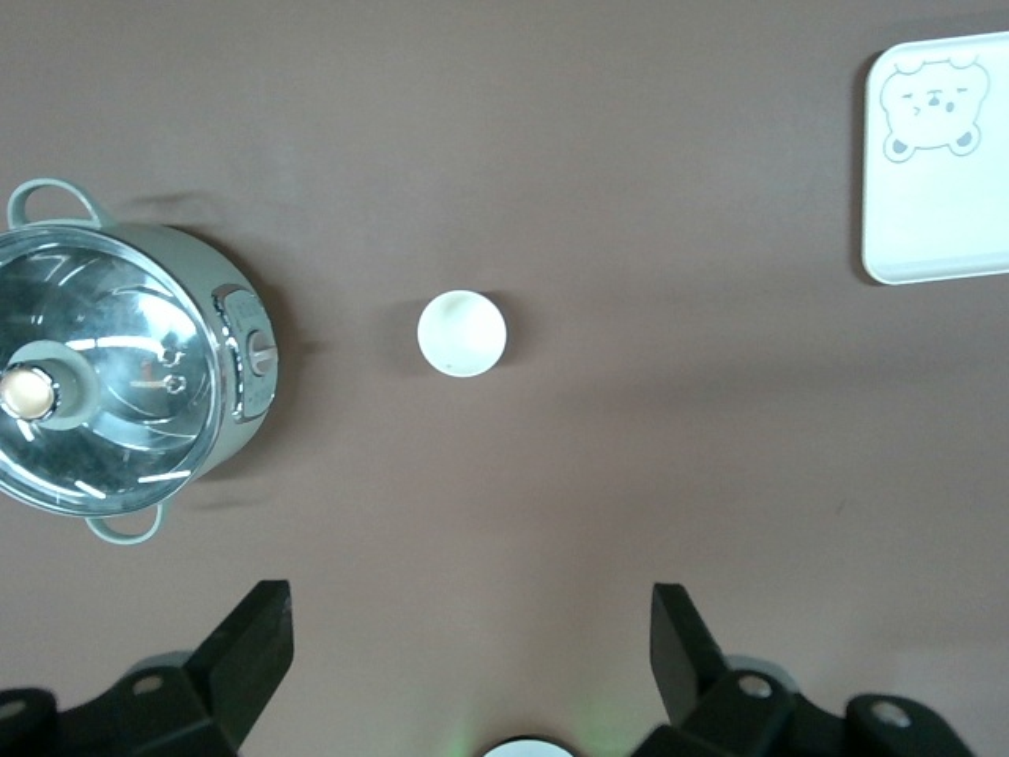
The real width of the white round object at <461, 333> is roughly 7.6 centimetres.
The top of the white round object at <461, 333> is 8.3 centimetres above the table.
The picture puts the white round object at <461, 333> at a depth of 54.0 centimetres.
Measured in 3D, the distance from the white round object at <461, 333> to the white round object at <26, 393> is 33.0 centimetres.
